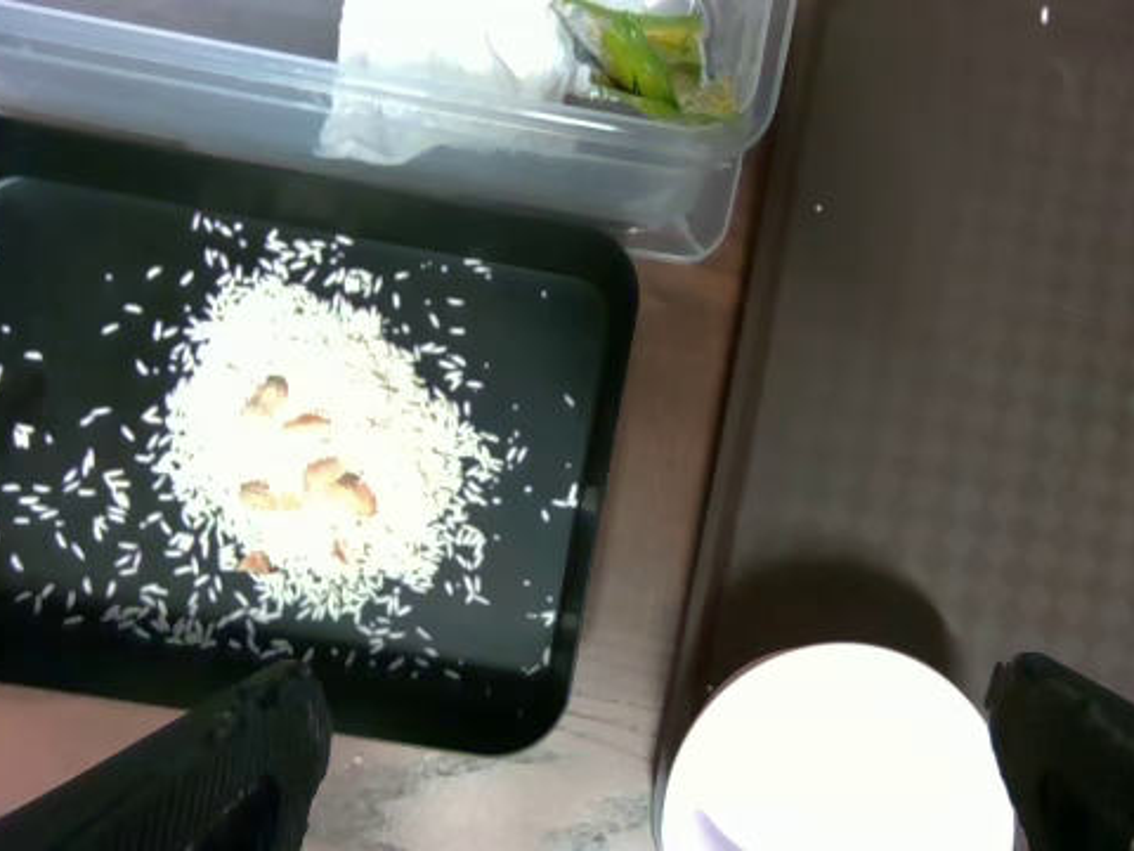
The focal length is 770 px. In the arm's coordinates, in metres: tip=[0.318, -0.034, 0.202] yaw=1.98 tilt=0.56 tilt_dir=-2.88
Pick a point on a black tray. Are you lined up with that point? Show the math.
Black tray: at (20, 192)
Where the gripper would land: (601, 563)
Offset right in the image ≈ -0.232 m
Offset up in the image ≈ 0.144 m
Image right, in the arm's axes = (cos(yaw), sin(yaw)) = (cos(1.98), sin(1.98)) = (-0.398, 0.917)
Image up, in the arm's axes = (-sin(yaw), cos(yaw)) = (-0.917, -0.398)
Move = offset right × image right + offset up × image up = -0.232 × (-0.398, 0.917) + 0.144 × (-0.917, -0.398) = (-0.040, -0.270) m
New position = tip + move = (0.318, -0.034) + (-0.040, -0.270) = (0.278, -0.304) m
Length of the move = √((-0.040)² + (-0.270)²) = 0.273 m
Lined up (within 0.02 m)? 0.273 ≥ 0.02, so no
